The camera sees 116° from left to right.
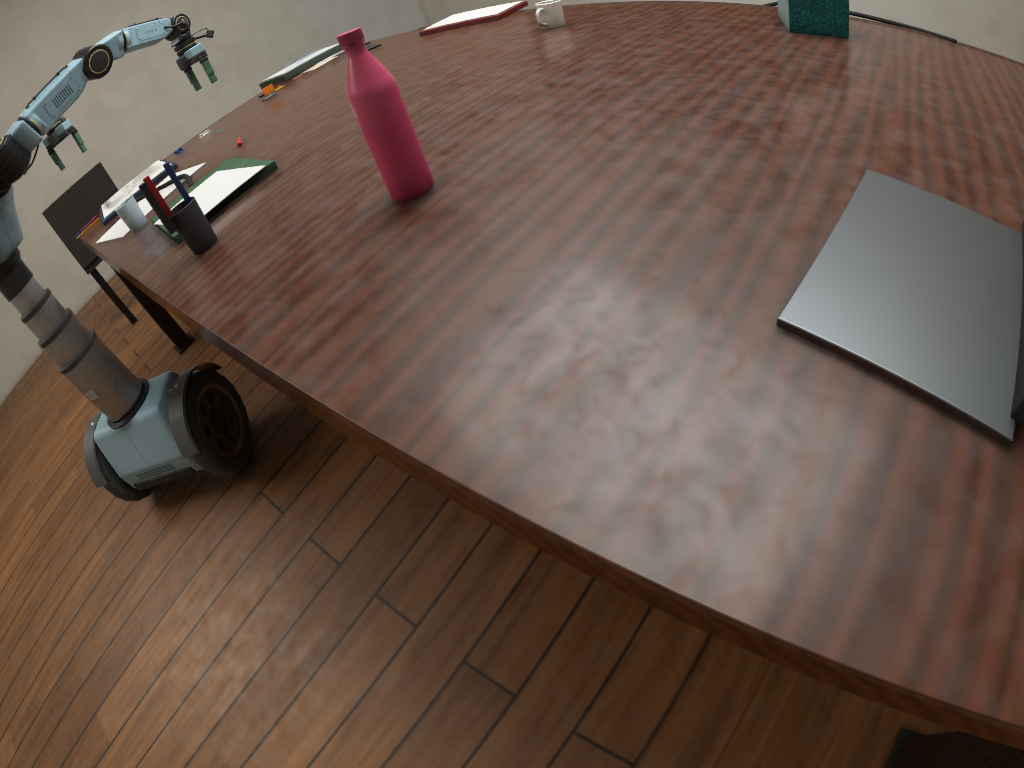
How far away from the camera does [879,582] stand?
0.757 ft

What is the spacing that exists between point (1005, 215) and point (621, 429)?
0.574 m

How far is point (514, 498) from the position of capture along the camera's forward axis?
336mm

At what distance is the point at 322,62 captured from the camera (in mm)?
2065

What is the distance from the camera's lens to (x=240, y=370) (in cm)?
183.0

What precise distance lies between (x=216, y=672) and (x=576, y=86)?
63.97 inches

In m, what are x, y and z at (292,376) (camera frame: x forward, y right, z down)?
(0.480, -0.222, -0.008)

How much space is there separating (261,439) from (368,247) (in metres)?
1.203

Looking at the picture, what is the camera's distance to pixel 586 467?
0.338m

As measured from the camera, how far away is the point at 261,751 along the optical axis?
884 mm

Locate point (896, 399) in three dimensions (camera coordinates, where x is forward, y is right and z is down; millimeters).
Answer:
(300, 285, 11)

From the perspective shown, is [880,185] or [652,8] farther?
[652,8]

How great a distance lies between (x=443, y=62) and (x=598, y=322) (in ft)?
4.023

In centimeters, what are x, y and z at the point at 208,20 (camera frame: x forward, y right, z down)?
(306.5, -266.4, -319.1)

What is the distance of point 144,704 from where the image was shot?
99.1 cm

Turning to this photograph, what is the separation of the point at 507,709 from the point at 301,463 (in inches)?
36.95

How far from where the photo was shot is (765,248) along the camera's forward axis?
43.3 centimetres

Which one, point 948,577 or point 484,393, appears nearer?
point 948,577

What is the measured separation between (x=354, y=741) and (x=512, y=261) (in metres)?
1.044

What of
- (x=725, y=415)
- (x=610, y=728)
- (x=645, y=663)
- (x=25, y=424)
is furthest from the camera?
(x=25, y=424)

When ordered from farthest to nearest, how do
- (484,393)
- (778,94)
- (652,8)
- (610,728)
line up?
(652,8) > (610,728) > (778,94) > (484,393)

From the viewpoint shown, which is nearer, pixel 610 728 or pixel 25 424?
pixel 610 728

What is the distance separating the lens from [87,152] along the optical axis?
273.7 cm
